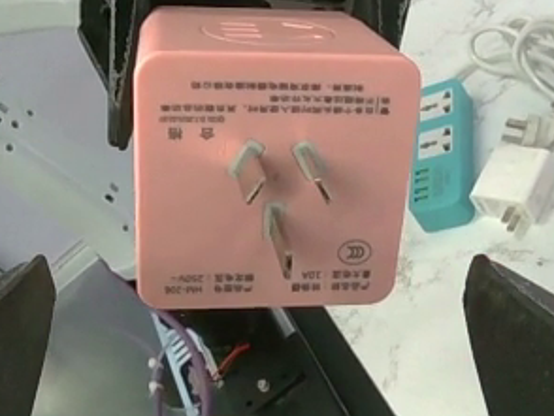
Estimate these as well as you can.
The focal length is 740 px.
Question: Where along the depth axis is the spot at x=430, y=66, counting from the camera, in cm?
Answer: 80.0 centimeters.

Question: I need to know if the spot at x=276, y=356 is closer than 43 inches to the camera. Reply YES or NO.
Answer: YES.

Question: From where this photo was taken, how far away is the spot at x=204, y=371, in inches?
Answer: 27.5 inches.

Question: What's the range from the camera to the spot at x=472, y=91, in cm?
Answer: 74.2 centimeters.

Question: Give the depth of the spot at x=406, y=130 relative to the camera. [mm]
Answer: 158 millimeters.

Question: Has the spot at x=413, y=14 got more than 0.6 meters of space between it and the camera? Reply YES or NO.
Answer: YES.

